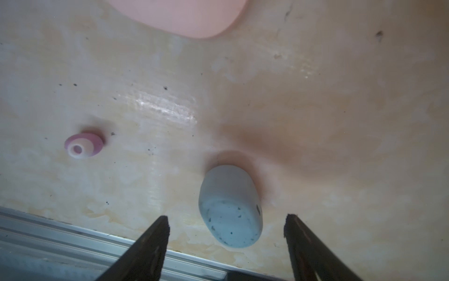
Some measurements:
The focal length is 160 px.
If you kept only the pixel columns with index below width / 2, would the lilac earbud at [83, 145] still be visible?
Yes

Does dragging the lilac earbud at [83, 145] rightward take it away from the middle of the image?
No

